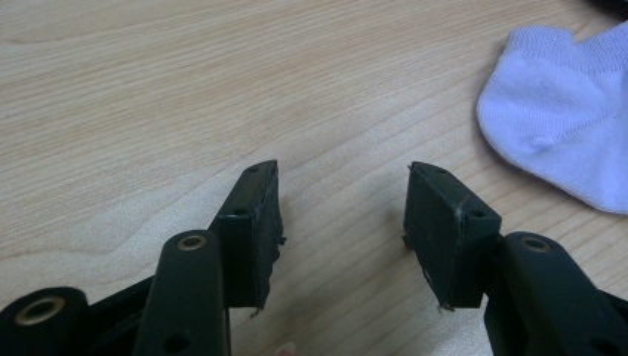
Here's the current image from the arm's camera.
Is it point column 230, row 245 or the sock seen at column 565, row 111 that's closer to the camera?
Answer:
point column 230, row 245
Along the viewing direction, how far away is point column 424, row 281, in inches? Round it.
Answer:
around 4 in
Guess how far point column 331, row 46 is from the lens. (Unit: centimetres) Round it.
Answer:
around 14 cm
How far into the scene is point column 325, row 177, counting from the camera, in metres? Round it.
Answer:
around 0.12 m
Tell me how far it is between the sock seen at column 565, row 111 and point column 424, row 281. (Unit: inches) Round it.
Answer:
around 3 in
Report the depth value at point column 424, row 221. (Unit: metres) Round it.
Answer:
around 0.08 m
